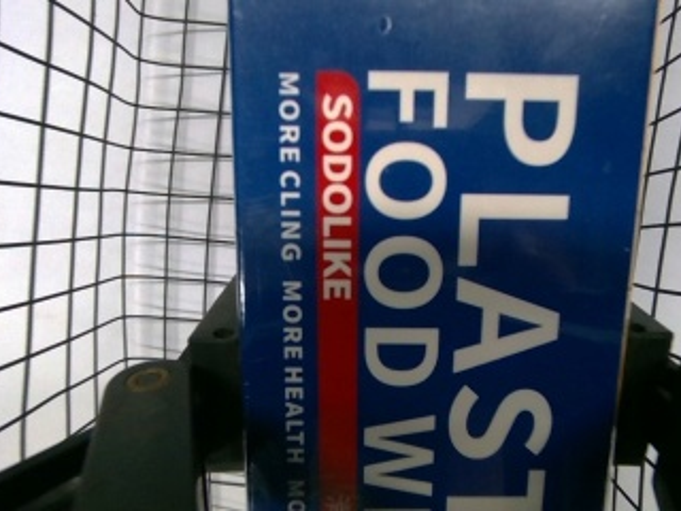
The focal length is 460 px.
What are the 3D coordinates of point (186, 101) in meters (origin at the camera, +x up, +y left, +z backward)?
(0.049, 0.048, -0.149)

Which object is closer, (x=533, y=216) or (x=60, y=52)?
(x=533, y=216)

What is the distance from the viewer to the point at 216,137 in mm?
148

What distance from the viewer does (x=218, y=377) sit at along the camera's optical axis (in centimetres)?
6.9

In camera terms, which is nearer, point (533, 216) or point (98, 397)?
point (533, 216)

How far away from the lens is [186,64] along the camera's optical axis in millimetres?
148

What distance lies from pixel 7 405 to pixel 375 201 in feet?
0.593

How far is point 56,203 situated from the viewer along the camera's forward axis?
6.34 inches

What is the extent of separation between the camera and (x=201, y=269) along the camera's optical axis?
0.152 metres

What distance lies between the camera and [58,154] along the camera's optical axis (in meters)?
0.160

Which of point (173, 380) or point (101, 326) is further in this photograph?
point (101, 326)

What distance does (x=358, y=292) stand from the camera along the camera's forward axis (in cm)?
5.2

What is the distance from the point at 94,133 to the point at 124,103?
0.015 metres

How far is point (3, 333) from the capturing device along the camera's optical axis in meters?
0.169

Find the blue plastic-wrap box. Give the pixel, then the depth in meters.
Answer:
(441, 243), 0.050 meters

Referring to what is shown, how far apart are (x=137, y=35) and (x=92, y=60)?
0.018 meters

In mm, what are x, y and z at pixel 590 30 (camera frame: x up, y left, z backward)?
(23, -26, -45)

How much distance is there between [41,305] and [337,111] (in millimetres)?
158
